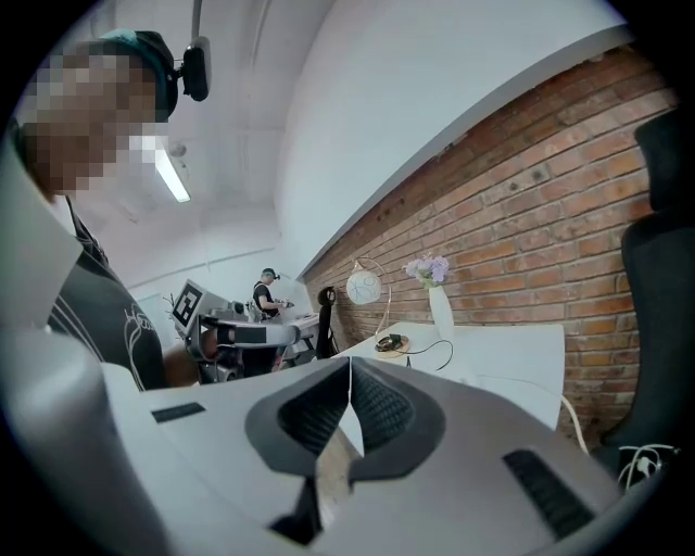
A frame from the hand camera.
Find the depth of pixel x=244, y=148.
1.61 meters

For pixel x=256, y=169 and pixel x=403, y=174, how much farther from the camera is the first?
1.49 meters

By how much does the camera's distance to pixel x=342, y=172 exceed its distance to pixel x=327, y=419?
0.78 meters

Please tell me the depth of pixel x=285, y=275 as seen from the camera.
2.88 meters

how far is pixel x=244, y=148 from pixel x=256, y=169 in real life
0.47 meters

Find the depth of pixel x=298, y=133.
1.23 meters

